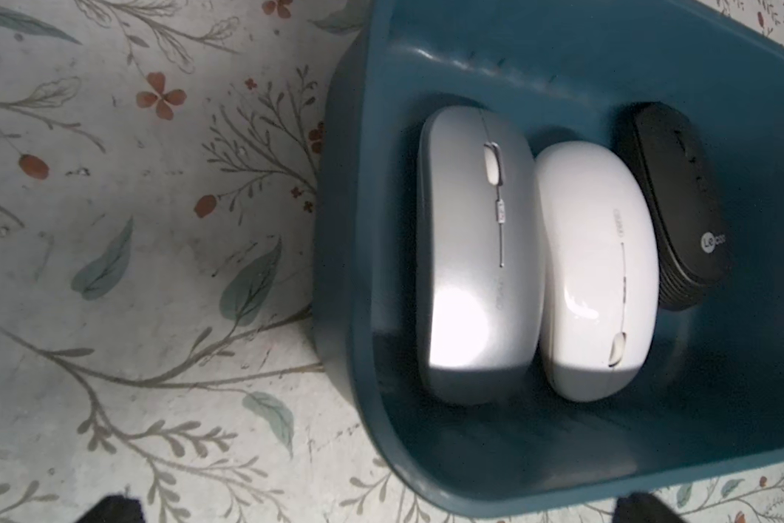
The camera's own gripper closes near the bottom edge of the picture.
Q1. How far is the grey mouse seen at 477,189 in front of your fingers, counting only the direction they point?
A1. 11.2 centimeters

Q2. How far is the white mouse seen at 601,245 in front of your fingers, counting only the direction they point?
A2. 12.0 centimeters

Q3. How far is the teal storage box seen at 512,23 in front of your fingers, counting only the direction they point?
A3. 14.6 centimeters

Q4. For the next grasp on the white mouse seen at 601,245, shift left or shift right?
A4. right

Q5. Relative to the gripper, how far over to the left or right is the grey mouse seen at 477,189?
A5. 4.1 centimeters right

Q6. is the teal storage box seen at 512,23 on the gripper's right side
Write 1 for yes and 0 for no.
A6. 1

